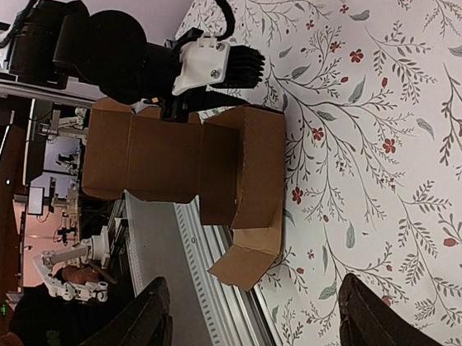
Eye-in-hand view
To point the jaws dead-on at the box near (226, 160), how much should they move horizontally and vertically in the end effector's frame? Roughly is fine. You'd move 3 cm left and 9 cm down.
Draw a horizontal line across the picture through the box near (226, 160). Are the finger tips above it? No.
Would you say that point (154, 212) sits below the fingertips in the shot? No.
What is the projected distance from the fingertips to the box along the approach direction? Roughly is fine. 28 cm ahead.
